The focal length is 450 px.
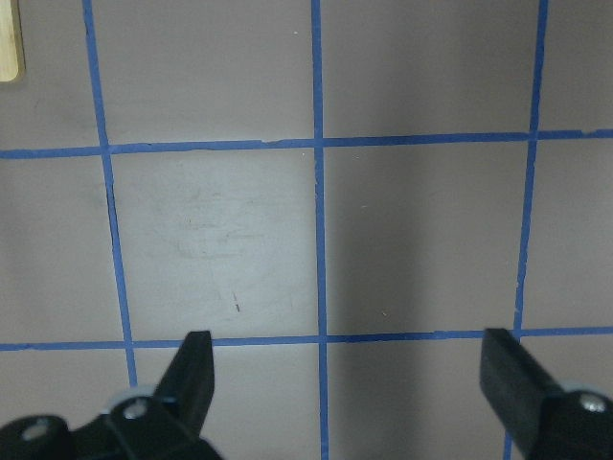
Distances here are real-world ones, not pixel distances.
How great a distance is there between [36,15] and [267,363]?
1.518 ft

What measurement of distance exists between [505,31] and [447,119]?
106 mm

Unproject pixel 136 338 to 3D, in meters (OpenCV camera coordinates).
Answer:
(-0.218, 0.135, 0.548)

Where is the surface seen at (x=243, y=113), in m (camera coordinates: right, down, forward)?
(-0.077, -0.125, 0.488)

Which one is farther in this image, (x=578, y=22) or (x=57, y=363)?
(x=57, y=363)

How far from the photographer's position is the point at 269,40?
0.471 m

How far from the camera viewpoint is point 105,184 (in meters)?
0.505

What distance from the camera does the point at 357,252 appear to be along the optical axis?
20.66 inches

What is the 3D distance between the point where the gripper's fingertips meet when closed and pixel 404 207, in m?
0.371

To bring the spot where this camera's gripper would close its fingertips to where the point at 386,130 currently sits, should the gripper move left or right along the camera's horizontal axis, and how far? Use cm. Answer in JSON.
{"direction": "right", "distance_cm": 6.8}

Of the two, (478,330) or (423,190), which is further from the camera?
(478,330)

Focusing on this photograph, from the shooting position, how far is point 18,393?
0.563m

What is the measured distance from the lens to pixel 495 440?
1.914 feet

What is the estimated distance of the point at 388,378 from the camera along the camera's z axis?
56.2 cm

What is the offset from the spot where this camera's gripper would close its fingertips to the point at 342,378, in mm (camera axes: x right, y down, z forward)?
(24, 149, 402)

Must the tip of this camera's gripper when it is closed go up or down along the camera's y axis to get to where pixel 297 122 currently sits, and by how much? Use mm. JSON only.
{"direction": "up", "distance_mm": 155}

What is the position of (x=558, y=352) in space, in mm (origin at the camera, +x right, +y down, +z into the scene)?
(304, 154, 556)

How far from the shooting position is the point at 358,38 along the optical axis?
0.471m

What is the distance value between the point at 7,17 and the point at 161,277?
316 millimetres

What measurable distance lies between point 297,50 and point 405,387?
42.1 cm

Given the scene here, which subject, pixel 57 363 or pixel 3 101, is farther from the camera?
pixel 57 363

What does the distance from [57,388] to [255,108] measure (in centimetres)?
42.7

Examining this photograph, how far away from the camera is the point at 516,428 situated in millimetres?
118

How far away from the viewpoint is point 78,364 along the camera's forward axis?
0.555m

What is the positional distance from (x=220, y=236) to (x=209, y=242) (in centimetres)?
1.6
